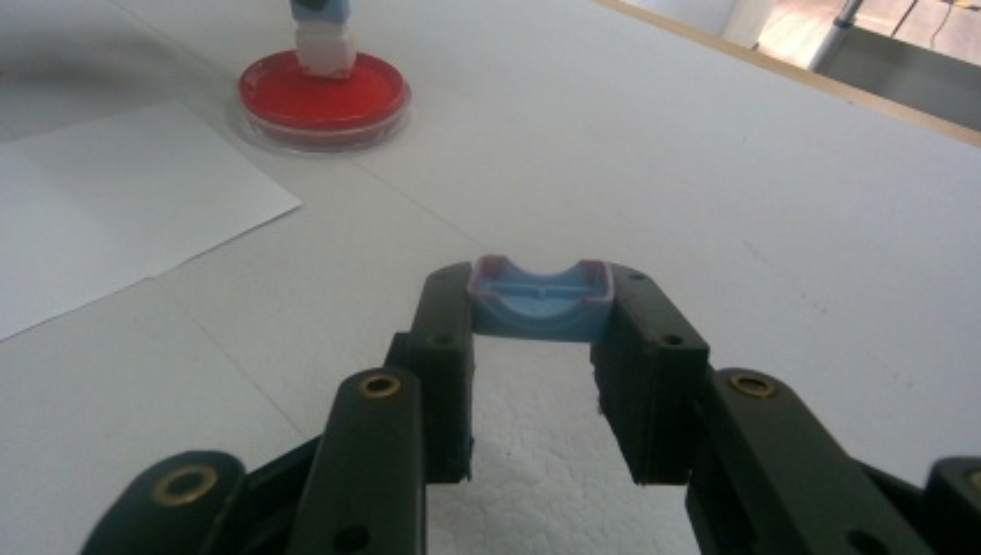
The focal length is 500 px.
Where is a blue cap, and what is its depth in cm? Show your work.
Position in the image: (537, 299)
Opposite edges: (470, 295), (611, 302)
Size in pixels = sqrt((611 - 470)^2 + (302 - 295)^2) = 141 px
True size ≈ 2.3 cm
Distance = focal length * true size / size in pixels = 500 * 2.3 / 141 = 8.2 cm
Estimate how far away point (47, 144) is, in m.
0.203
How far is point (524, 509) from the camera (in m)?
0.127
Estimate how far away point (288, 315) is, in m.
0.159
